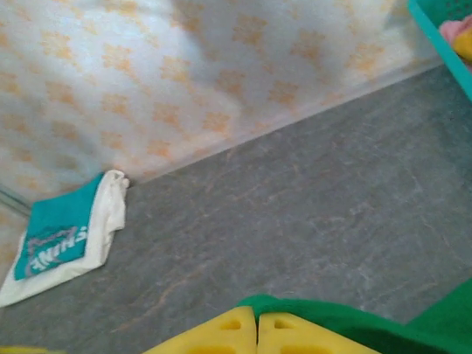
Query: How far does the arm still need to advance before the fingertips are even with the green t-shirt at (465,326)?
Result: Along the tool axis, the green t-shirt at (465,326) sits beyond the tool tip by 14.7 cm.
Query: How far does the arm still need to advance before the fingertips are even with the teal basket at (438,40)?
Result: Along the tool axis, the teal basket at (438,40) sits beyond the tool tip by 35.0 cm.
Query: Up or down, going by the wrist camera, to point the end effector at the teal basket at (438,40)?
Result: Judging by the wrist camera, the tool tip reaches alignment with the teal basket at (438,40) by moving up.
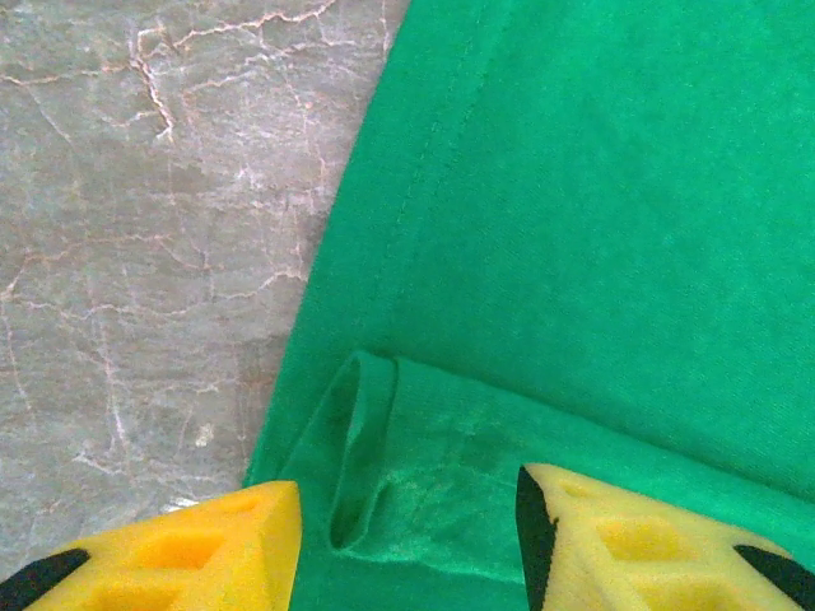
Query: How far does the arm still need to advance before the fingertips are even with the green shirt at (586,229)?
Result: Along the tool axis, the green shirt at (586,229) sits beyond the tool tip by 3.7 cm.
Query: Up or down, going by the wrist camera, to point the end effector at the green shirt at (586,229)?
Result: Judging by the wrist camera, the tool tip reaches alignment with the green shirt at (586,229) by moving up.
